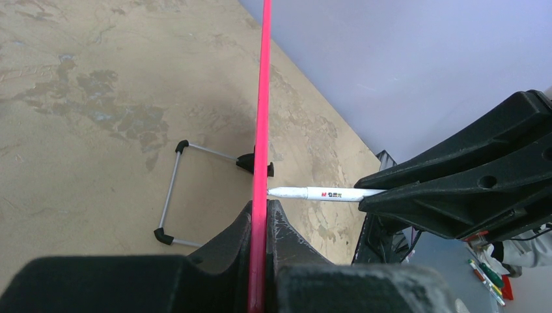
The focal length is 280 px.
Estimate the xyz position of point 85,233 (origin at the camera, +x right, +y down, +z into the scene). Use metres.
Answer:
(-0.208, 0.079, 0.296)

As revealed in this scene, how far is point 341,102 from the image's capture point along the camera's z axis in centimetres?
86.8

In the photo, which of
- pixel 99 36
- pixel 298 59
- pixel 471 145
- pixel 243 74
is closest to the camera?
pixel 471 145

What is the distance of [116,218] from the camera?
1.057 feet

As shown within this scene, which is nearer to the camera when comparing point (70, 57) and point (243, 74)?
point (70, 57)

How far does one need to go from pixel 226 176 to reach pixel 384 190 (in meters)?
0.300

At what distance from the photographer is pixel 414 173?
0.651 ft

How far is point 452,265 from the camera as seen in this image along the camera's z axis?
790 mm

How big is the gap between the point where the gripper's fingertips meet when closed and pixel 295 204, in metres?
0.381

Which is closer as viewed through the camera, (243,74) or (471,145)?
(471,145)

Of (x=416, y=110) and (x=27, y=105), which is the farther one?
(x=416, y=110)

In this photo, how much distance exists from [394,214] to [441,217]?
0.037 meters

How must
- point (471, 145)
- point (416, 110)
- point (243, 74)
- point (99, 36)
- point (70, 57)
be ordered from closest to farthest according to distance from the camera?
point (471, 145), point (70, 57), point (99, 36), point (243, 74), point (416, 110)

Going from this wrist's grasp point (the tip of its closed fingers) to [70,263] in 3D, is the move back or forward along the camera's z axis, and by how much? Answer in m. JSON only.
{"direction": "back", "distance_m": 0.115}

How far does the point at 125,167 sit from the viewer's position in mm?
359

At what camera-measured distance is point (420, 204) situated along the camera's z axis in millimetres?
199

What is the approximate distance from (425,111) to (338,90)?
25.3 cm

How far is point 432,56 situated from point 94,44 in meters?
0.736

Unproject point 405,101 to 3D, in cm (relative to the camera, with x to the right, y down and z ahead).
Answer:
(35.4, -16.4, 78.9)

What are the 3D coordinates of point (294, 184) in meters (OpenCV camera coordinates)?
(0.028, 0.049, 0.552)

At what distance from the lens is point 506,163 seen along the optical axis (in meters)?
0.166

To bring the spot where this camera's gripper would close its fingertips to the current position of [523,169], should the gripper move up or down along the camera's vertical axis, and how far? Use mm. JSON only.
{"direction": "up", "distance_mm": 19}

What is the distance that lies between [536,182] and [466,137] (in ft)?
0.150

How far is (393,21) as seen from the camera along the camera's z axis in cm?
70.6

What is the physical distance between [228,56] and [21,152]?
433 mm

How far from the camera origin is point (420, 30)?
69.2 centimetres

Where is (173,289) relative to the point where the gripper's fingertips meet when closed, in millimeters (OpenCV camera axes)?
(-5, -10, -116)
